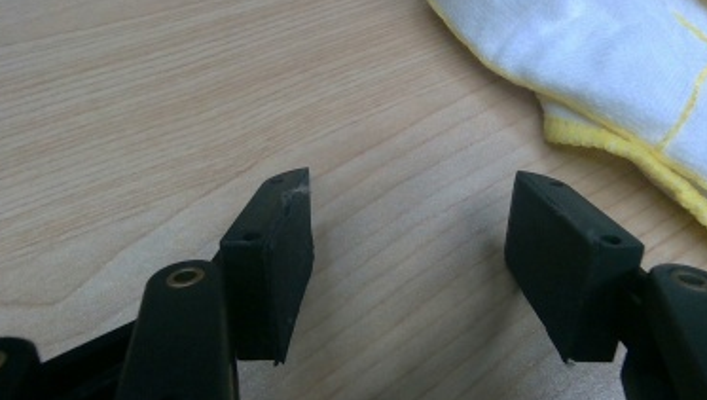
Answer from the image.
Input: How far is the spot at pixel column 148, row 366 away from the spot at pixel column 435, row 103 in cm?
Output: Roughly 10.7 centimeters.
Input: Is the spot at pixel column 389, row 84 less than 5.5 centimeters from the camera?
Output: No.
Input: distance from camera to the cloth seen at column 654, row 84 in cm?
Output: Roughly 10.5 centimeters.
